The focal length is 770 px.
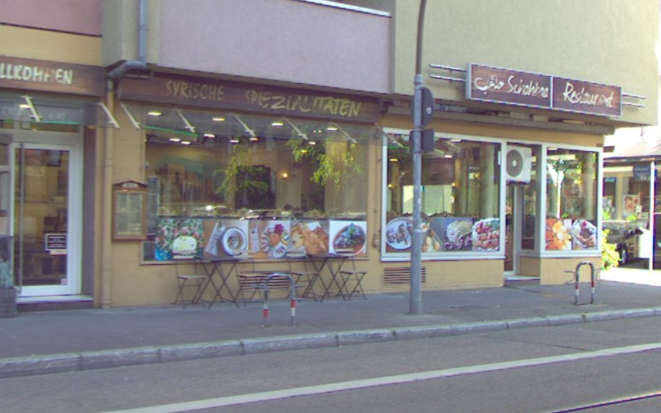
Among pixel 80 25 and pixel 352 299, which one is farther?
pixel 352 299

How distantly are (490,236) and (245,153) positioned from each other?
5420mm

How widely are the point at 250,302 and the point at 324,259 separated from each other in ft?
6.35

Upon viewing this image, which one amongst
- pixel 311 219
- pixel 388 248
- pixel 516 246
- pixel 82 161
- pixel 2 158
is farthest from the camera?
pixel 516 246

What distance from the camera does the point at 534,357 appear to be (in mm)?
8231

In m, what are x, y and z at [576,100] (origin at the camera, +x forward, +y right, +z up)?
(15.56, 4.72, 1.97)

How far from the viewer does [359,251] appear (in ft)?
44.6

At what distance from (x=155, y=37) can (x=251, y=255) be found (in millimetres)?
3681

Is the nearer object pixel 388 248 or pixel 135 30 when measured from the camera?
pixel 135 30

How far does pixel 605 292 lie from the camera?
14467mm

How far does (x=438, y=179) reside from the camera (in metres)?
48.5

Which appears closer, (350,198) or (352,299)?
(352,299)

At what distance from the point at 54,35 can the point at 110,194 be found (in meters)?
2.26

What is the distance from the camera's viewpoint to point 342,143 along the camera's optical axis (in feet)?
46.3

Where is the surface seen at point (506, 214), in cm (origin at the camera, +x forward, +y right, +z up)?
(1664, 364, -16)

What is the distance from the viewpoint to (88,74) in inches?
412

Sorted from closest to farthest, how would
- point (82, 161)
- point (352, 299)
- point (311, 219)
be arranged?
point (82, 161)
point (352, 299)
point (311, 219)

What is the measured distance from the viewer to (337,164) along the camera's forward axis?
14.3 m

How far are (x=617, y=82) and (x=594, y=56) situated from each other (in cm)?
88

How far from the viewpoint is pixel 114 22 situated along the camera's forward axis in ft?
33.6

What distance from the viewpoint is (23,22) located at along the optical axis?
33.2 ft

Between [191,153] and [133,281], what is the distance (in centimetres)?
662

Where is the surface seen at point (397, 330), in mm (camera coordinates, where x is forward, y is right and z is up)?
(10337, 858, -1567)
